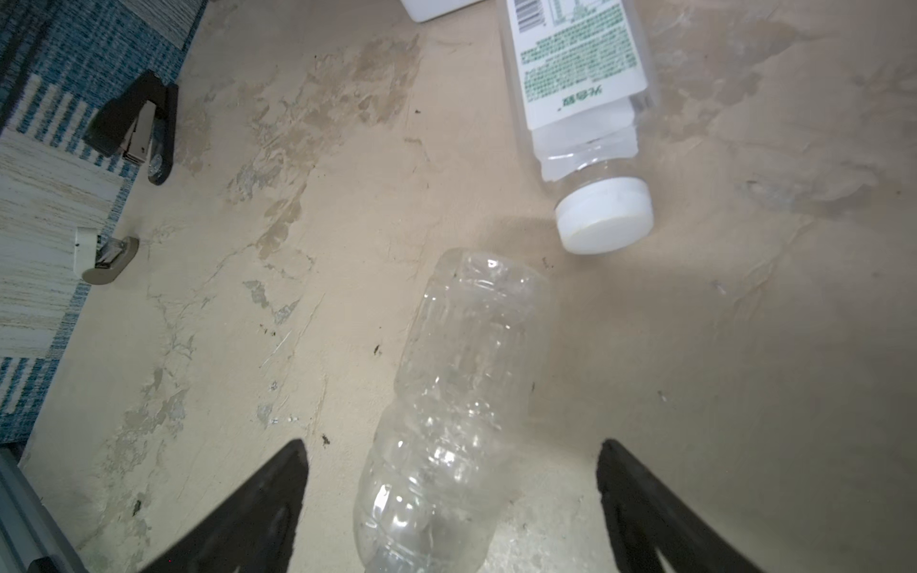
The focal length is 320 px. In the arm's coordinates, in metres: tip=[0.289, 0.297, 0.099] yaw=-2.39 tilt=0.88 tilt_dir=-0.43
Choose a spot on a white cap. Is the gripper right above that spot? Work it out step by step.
White cap: pixel (603, 217)
Spot straight below the gripper: (517, 437)
Gap right in the image ≈ 0.053 m
Gap up in the image ≈ 0.085 m
Image right, in the arm's axes = (cos(yaw), sin(yaw)) = (cos(-2.39), sin(-2.39)) = (-0.731, -0.683)
Image up, in the arm's axes = (-sin(yaw), cos(yaw)) = (0.683, -0.731)
Move = gap right · image right + gap up · image up = 0.053 · (-0.731, -0.683) + 0.085 · (0.683, -0.731) = (0.019, -0.098) m
New position = tip + move = (0.289, 0.297) + (0.019, -0.098) = (0.308, 0.199) m
Distance to move = √(0.019² + (-0.098)²) = 0.100 m
Lined up (within 0.02 m)? 0.100 ≥ 0.02, so no
